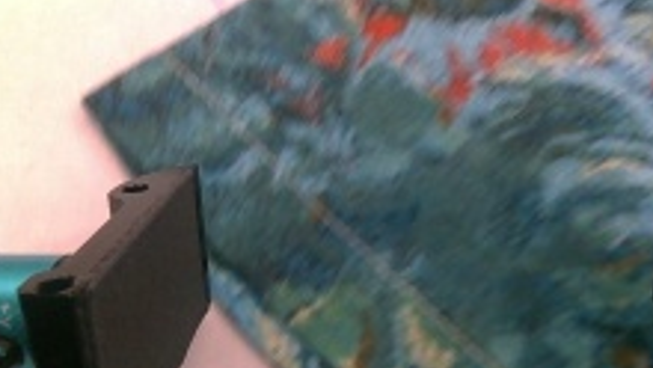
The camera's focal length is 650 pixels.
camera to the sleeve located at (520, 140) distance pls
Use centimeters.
It's about 12.0 cm away.

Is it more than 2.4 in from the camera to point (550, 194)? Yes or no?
Yes

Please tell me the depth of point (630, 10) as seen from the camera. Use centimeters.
Approximately 13.4 cm.

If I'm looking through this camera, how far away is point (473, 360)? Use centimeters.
Around 10.1 cm.

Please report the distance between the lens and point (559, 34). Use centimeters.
Estimated at 13.2 cm.

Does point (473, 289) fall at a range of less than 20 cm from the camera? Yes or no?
Yes

